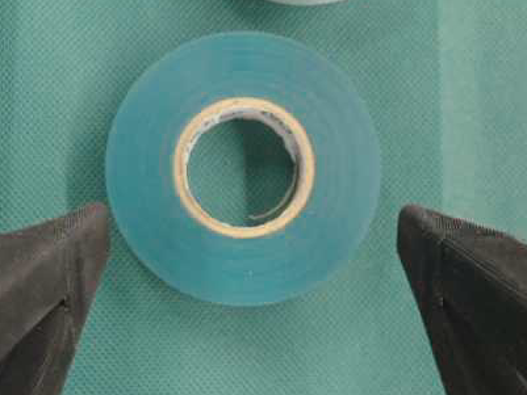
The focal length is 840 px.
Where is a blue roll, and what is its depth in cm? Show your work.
Location: (262, 78)
Edges: (107, 169), (379, 169)
Apparent size = 379 - 107 = 272 px
True size ≈ 7.1 cm
Depth = focal length * true size / apparent size = 840 * 7.1 / 272 = 21.9 cm
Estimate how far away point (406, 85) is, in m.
0.24
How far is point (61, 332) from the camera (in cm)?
14.2
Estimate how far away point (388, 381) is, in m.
0.23
